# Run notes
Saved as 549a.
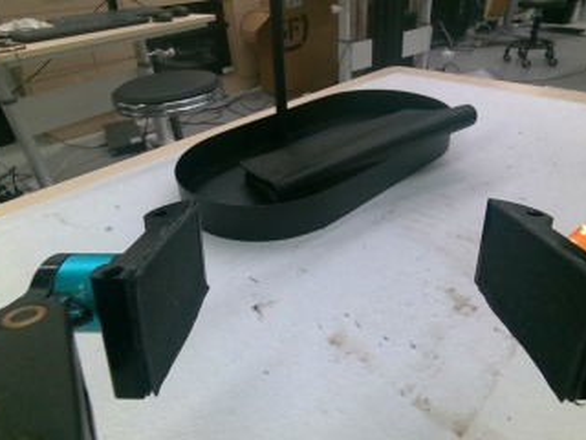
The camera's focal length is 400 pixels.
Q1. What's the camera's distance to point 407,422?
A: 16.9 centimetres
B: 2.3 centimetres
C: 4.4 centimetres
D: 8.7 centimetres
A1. A

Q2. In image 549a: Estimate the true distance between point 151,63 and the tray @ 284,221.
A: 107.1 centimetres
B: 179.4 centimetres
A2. B

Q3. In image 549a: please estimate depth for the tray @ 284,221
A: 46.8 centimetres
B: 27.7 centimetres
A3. B

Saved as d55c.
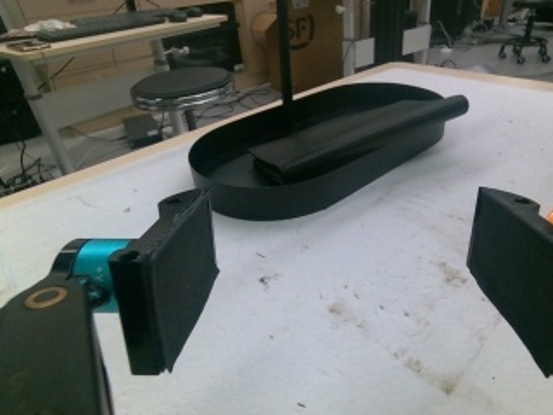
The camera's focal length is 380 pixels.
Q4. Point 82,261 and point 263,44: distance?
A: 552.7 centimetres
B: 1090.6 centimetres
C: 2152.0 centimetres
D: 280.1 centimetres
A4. D

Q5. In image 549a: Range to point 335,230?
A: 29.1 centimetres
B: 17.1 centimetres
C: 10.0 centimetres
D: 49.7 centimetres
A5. A

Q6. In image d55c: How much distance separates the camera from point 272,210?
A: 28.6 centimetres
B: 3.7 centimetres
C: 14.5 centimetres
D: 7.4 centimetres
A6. A

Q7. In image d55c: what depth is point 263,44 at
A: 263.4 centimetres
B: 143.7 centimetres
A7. A

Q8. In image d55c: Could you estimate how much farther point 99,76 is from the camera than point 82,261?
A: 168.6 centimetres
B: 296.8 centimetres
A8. A

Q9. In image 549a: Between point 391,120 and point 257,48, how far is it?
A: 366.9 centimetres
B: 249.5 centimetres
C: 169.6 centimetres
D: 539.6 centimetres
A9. B

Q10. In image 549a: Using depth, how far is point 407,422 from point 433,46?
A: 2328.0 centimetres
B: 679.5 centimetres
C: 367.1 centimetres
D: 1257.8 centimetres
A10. C

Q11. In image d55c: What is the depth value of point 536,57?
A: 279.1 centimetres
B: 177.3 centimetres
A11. A

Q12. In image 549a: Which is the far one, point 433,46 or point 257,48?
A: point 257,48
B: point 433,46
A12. B

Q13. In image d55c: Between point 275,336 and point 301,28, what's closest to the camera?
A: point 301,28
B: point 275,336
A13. B

